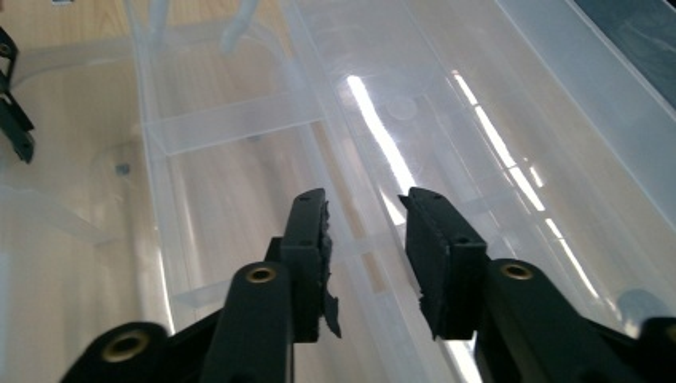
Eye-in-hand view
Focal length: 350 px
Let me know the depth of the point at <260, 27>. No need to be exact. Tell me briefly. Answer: The point at <260, 27> is at a depth of 40 cm.
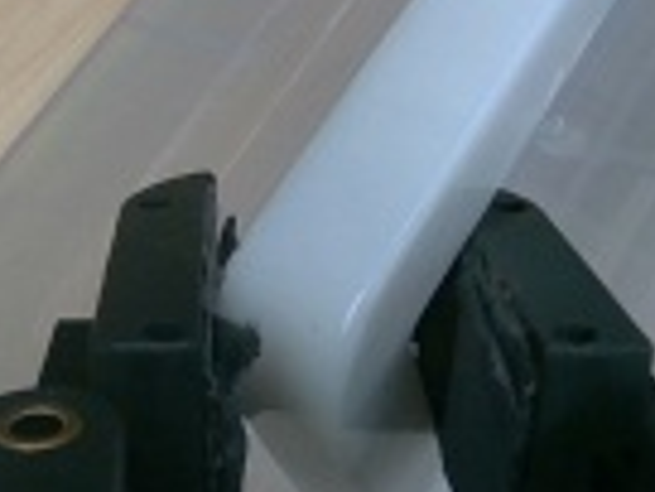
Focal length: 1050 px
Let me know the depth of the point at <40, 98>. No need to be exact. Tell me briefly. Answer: The point at <40, 98> is at a depth of 37 cm.
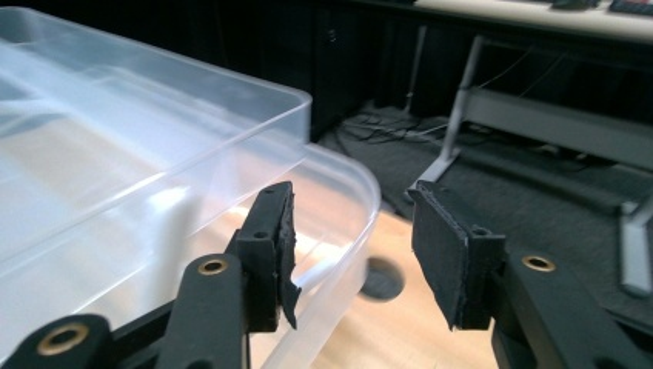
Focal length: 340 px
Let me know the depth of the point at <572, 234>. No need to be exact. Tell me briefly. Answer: The point at <572, 234> is at a depth of 129 cm.
